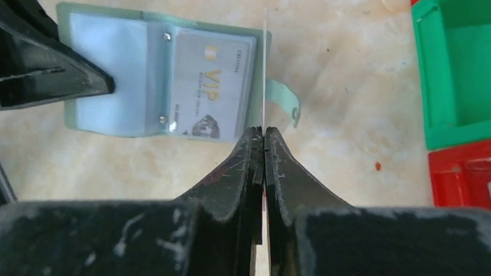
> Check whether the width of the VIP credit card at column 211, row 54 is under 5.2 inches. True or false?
True.
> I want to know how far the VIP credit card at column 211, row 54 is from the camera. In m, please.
Approximately 0.259 meters.
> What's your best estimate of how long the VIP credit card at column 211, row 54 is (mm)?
Approximately 85 millimeters.
